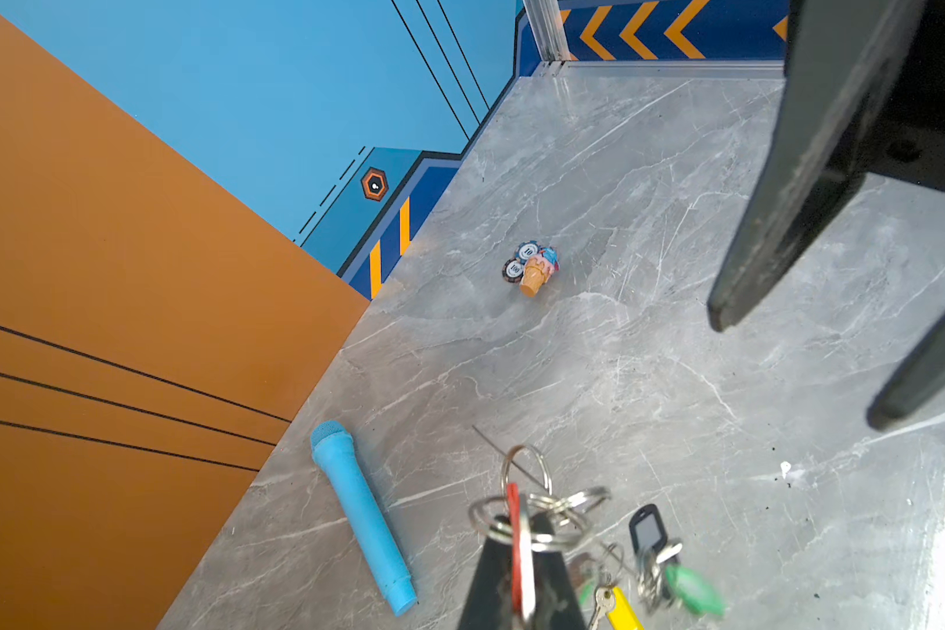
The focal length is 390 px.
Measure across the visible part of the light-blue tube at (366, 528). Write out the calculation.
Physical span: about 22.9 cm
Edge pixels: (322, 423), (402, 613)
Apparent span = sqrt((402 - 322)^2 + (613 - 423)^2) = 206 px
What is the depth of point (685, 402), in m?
0.403
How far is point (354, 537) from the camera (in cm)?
46.8
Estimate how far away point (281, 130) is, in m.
0.471
